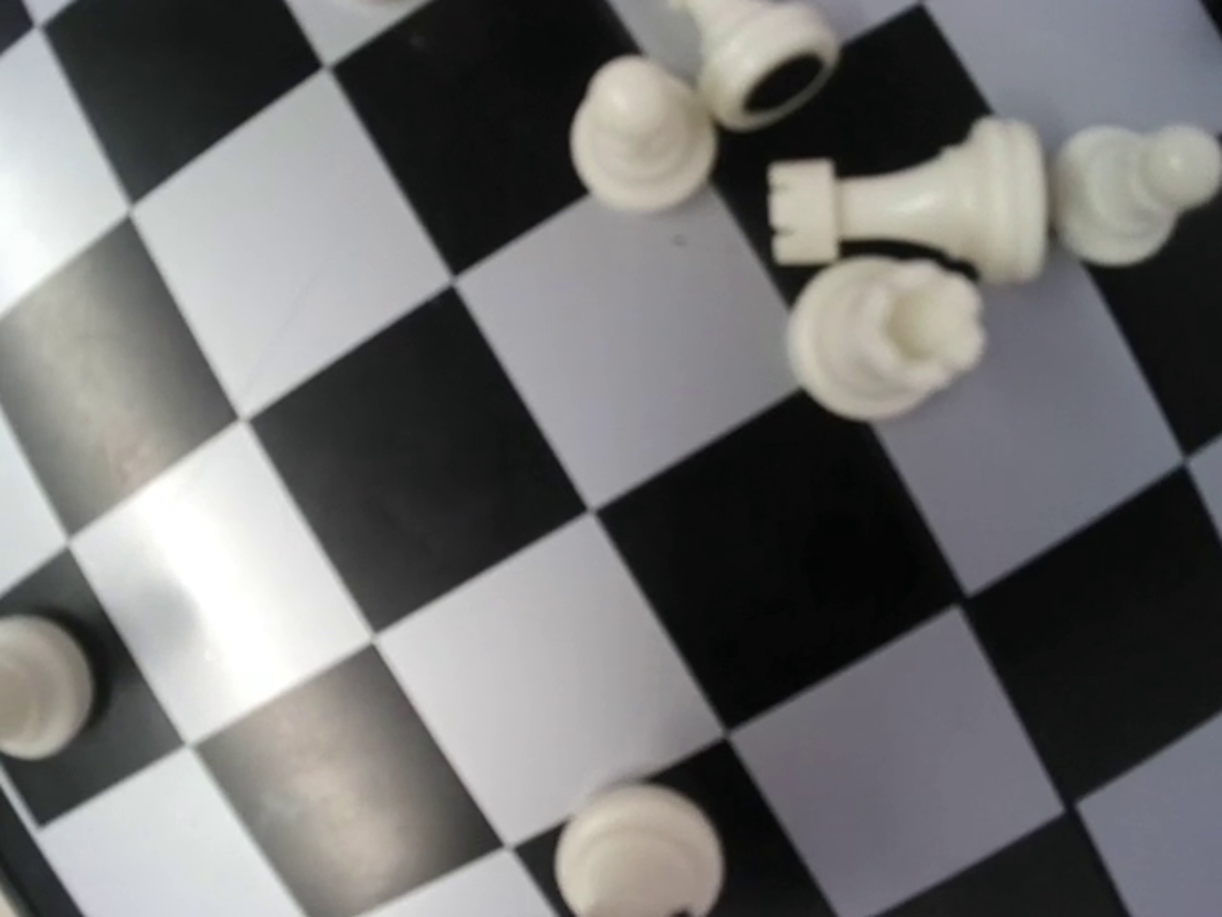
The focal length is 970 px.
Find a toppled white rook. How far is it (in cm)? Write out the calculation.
Position in the image: (917, 193)
Opposite edges: (768, 199), (1047, 199)
Size in the image = 1047 - 768 = 279 px
Actual size ~ 2.8 cm
Depth = focal length * actual size / size in the image = 970 * 2.8 / 279 = 9.7 cm
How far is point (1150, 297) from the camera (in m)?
0.106
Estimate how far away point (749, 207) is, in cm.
10.9
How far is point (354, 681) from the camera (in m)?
0.118
